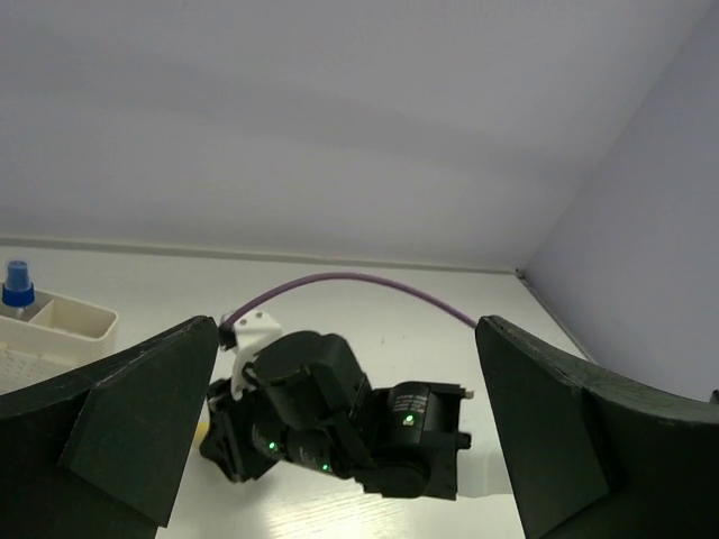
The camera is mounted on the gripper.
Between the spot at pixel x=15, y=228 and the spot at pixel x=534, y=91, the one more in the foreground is the spot at pixel x=15, y=228.
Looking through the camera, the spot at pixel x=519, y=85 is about 75.9 cm away.
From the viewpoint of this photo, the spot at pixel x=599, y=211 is 95.7 cm away.
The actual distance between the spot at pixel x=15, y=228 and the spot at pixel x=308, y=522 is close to 58.2 cm.
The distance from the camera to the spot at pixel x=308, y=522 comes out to 46.0 cm.
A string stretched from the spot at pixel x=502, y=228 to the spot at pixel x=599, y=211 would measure 20.8 cm.
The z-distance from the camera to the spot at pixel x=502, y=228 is 99.3 cm.
